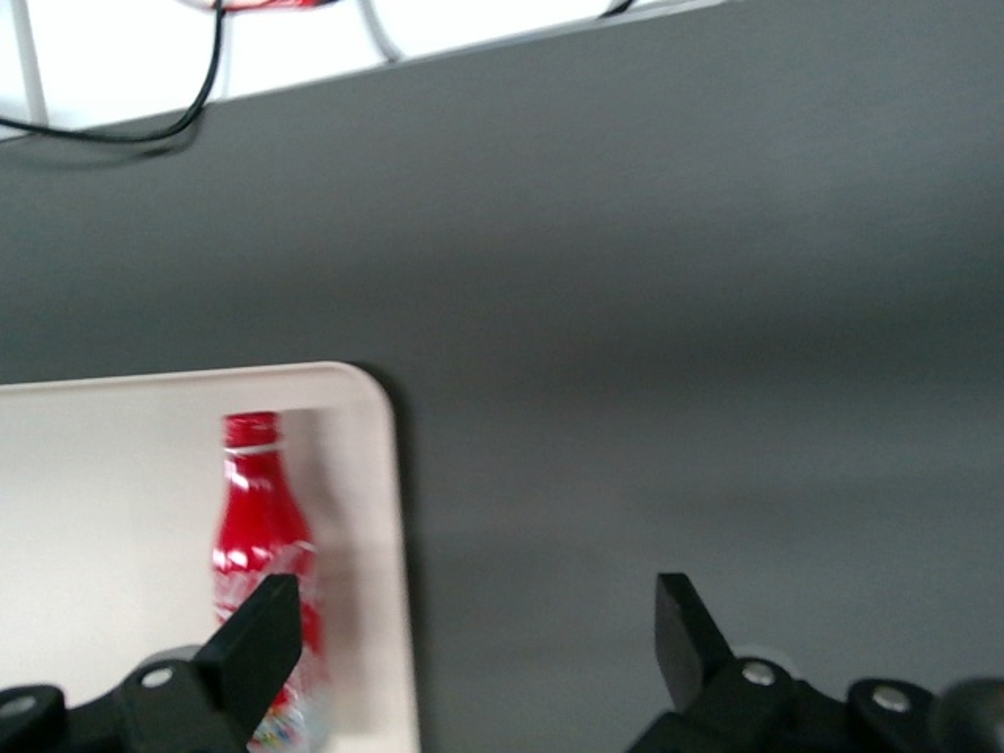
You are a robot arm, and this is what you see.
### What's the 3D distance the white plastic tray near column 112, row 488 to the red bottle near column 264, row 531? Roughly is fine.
135 mm

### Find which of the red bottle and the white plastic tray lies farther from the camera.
the white plastic tray

